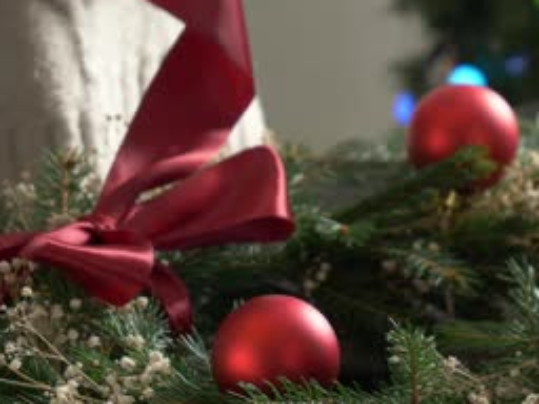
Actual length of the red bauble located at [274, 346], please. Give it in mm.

roughly 59 mm

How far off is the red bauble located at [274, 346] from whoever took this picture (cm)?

roughly 103.0 cm

